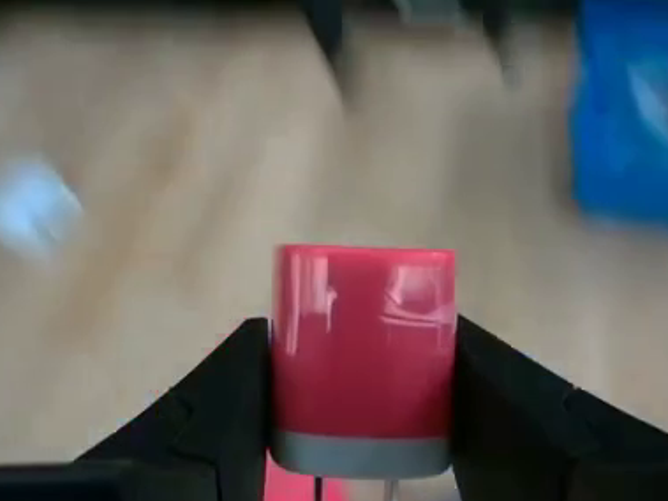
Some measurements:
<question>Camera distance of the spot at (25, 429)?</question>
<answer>28.5 centimetres, roughly.</answer>
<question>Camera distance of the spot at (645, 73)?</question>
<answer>37.6 centimetres, roughly.</answer>
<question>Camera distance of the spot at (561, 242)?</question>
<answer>33.7 centimetres, roughly.</answer>
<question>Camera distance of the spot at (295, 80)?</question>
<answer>46.7 centimetres, roughly.</answer>
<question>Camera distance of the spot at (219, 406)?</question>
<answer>7.0 centimetres, roughly.</answer>
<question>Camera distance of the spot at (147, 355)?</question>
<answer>30.9 centimetres, roughly.</answer>
